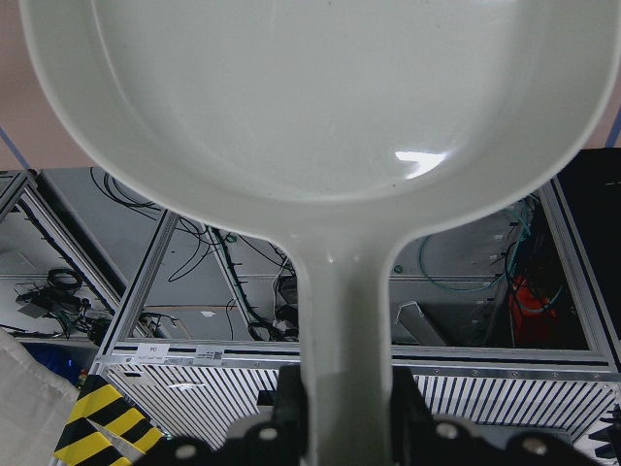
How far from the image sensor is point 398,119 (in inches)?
8.56

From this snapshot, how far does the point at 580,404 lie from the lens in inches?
38.96

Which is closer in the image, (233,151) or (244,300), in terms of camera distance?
(233,151)

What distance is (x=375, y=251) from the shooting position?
0.162 metres

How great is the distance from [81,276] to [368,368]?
219.8 centimetres

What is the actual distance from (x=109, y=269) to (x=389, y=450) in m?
2.281

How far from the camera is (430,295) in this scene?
1947 mm

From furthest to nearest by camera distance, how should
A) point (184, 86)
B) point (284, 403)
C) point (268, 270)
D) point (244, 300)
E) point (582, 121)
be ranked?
1. point (244, 300)
2. point (268, 270)
3. point (184, 86)
4. point (582, 121)
5. point (284, 403)

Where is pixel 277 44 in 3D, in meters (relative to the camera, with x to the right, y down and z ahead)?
(-0.017, -0.088, 0.210)

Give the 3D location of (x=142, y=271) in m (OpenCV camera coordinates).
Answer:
(-0.471, 0.106, 1.249)

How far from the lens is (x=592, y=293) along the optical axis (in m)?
1.077

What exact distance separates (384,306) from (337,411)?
0.124 ft

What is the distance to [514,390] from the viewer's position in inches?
38.23

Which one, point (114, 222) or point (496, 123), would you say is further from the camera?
point (114, 222)

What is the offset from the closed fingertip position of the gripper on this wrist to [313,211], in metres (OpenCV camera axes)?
(-0.011, -0.067, 0.031)

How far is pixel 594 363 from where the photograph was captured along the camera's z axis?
94.2cm

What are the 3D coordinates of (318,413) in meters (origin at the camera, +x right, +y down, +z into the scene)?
(0.002, 0.057, 0.144)

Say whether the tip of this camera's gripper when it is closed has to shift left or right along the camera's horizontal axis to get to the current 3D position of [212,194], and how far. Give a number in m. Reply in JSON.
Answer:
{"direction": "left", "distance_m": 0.053}

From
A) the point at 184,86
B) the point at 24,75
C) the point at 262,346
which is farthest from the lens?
the point at 262,346

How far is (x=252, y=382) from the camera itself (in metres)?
1.059

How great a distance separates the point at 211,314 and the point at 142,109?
2.188m

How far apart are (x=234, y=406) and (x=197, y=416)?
16.2cm

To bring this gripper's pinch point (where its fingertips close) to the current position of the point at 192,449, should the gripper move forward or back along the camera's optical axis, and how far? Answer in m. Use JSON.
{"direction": "back", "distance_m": 0.055}

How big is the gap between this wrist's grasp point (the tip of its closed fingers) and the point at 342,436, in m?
0.022

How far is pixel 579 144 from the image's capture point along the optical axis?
0.169 m

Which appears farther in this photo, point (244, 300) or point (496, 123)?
point (244, 300)

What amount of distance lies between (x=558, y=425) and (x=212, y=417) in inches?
35.40
